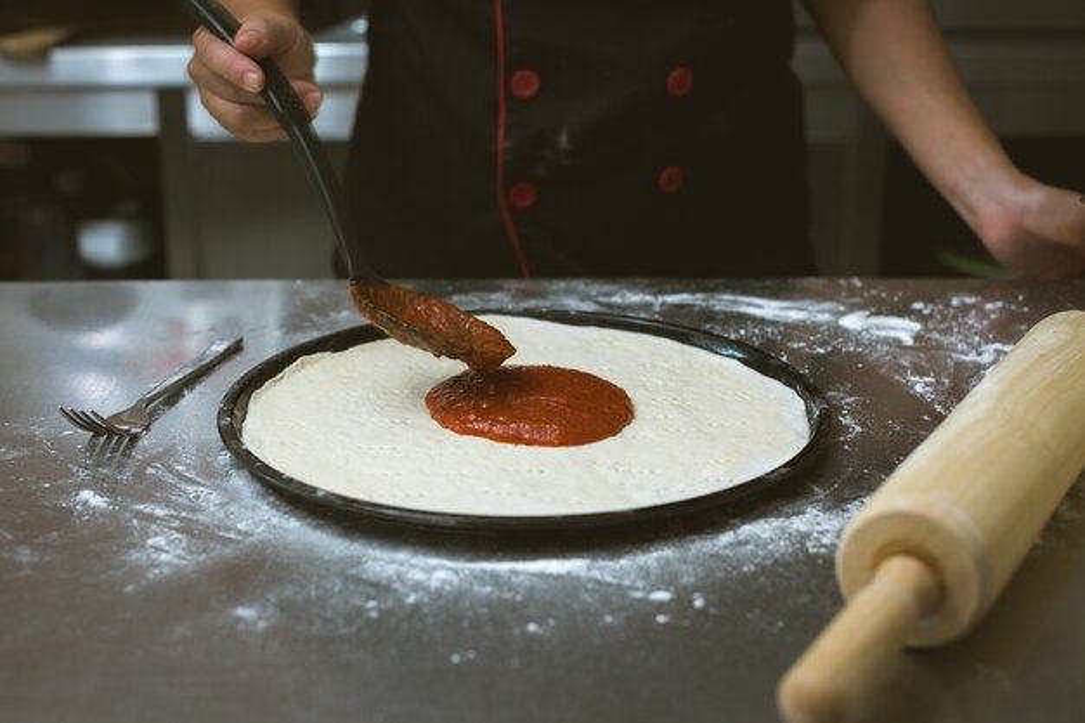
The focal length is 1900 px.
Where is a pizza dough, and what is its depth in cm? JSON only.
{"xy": [487, 477], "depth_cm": 106.3}
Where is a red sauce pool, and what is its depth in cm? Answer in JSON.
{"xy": [531, 406], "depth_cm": 113.8}
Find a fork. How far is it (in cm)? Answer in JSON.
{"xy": [155, 396], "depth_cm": 119.6}
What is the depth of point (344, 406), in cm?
117.2
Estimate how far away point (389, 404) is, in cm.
118.1
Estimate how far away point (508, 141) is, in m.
1.57
